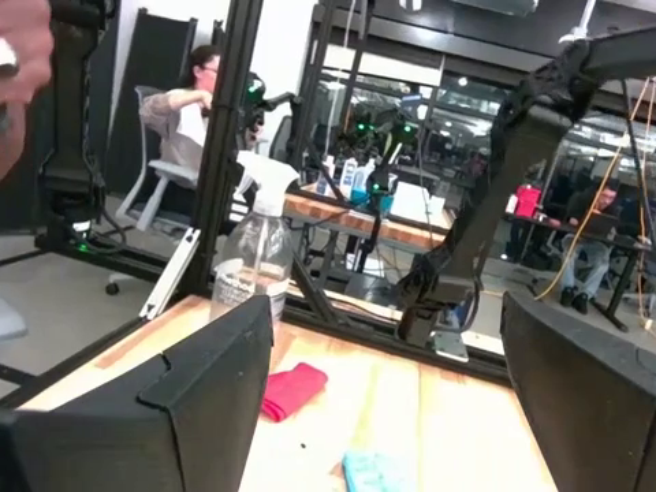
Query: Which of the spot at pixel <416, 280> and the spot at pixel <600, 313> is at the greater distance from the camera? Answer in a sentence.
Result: For the spot at pixel <416, 280> versus the spot at pixel <600, 313>, the deeper object is the spot at pixel <600, 313>.
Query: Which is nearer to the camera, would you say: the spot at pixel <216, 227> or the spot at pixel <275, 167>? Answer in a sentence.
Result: Of the spot at pixel <216, 227> and the spot at pixel <275, 167>, the camera is closer to the spot at pixel <275, 167>.
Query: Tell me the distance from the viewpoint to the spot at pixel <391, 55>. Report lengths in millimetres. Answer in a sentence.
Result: The range from the camera to the spot at pixel <391, 55> is 4474 millimeters.
